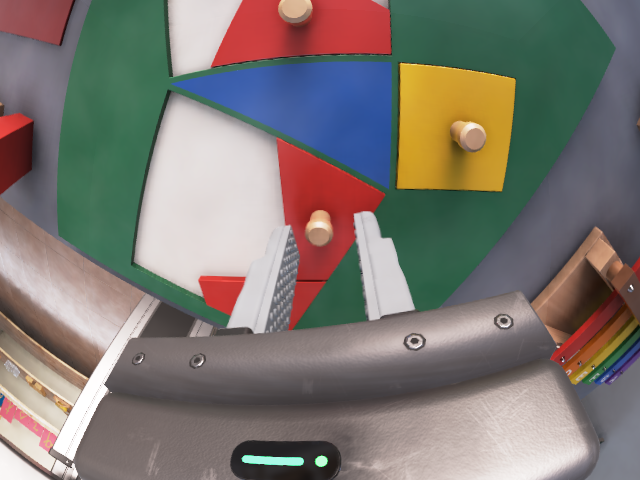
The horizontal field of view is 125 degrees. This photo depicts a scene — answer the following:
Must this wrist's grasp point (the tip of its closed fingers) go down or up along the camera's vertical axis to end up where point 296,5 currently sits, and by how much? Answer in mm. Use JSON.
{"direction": "up", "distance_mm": 98}

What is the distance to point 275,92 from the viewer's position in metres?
0.137

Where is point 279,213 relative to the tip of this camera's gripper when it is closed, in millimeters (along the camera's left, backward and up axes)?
(28, -26, 14)

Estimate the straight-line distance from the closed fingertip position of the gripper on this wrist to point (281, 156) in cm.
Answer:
4.9

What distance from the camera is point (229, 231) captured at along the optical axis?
0.186 m

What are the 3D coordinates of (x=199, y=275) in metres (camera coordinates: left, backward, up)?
(0.090, -0.207, -0.027)

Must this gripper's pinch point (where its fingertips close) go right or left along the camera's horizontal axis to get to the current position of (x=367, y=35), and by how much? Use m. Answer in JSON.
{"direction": "right", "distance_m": 0.020}

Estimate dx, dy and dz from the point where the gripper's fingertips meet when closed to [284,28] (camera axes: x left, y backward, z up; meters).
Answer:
(0.021, 0.033, 0.103)

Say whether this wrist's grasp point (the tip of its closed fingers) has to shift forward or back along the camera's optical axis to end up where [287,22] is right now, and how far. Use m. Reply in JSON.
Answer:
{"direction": "back", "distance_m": 0.047}

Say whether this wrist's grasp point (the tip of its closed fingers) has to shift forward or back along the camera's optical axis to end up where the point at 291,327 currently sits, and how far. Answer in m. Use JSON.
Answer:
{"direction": "forward", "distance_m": 0.067}

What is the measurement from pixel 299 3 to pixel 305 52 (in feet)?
0.096

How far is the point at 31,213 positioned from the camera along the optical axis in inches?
7.90

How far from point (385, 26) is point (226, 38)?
0.081m

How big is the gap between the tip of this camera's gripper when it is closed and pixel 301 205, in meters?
0.027

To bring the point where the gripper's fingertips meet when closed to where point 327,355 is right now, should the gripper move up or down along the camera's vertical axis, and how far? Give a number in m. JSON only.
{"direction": "down", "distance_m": 0.027}

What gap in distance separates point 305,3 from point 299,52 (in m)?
0.030

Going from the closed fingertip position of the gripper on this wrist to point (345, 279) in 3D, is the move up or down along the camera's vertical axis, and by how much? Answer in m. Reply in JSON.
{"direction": "down", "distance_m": 0.029}

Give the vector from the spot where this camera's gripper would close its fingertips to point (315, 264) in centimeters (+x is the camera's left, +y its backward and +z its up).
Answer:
(0.6, -3.6, -1.8)

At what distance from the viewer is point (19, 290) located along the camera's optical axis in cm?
141.6

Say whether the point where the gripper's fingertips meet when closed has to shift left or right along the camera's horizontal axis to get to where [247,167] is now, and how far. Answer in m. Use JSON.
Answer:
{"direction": "left", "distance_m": 0.045}
